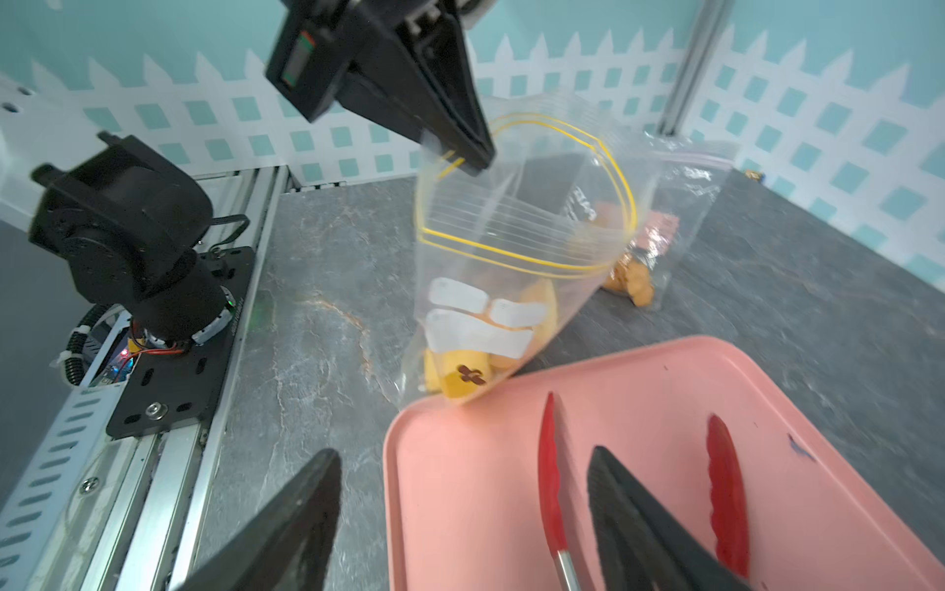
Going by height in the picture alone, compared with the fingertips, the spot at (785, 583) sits lower.
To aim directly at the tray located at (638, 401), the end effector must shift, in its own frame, down.
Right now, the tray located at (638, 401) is 222 mm from the gripper tips.
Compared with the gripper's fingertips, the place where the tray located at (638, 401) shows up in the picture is higher.
